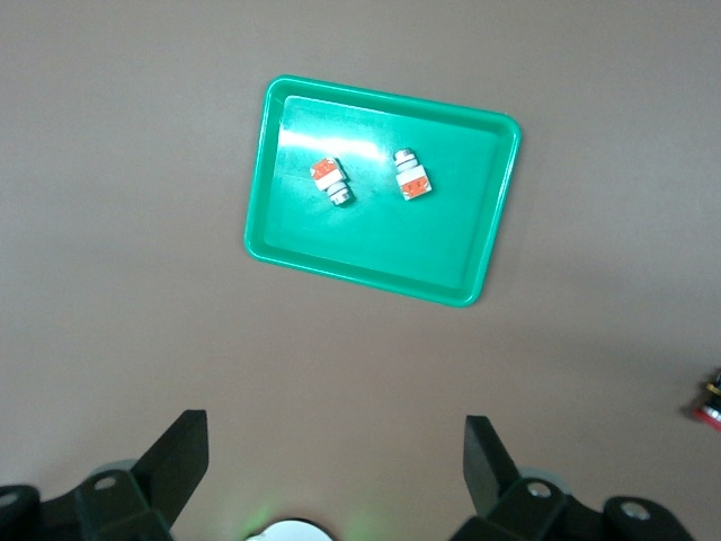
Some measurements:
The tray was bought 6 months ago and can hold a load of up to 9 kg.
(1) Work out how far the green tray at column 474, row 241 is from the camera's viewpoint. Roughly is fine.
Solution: Approximately 593mm.
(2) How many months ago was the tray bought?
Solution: The tray was bought 6 months ago.
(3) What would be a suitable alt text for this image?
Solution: Two small white-and-orange bottle-like items lie in a green tray on a plain surface, with black gripper parts at the bottom edge.
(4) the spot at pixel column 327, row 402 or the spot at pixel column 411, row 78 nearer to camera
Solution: The spot at pixel column 411, row 78, I think.
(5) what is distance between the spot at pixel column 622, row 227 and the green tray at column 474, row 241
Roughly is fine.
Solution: Approximately 189mm.
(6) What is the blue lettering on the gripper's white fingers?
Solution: The gripper's fingers are black, not white, and no blue lettering is visible on them.
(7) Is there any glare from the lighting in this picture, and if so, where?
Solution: Yes, there is a bright white streak of glare on the inside of the tray.
